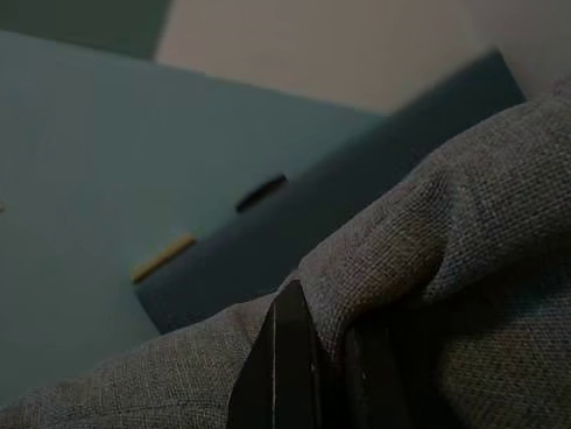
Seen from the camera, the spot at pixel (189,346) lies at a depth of 11 centimeters.
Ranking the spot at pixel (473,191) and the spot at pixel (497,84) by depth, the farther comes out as the spot at pixel (497,84).
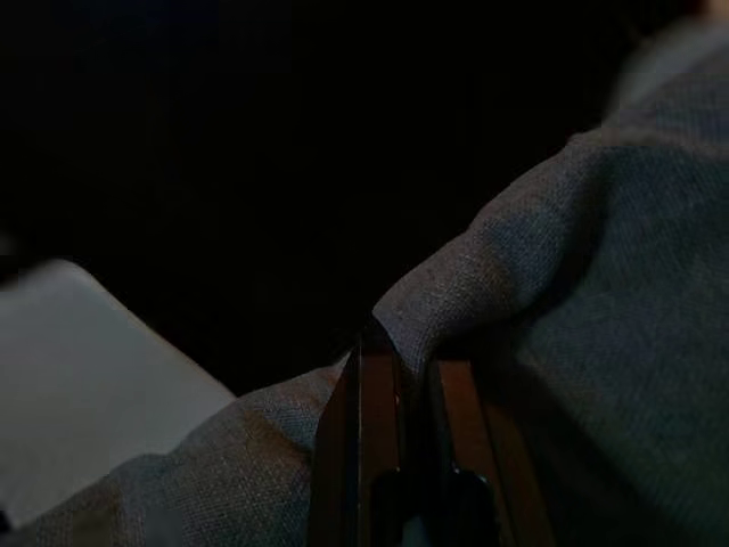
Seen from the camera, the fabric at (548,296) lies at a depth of 10 centimeters.
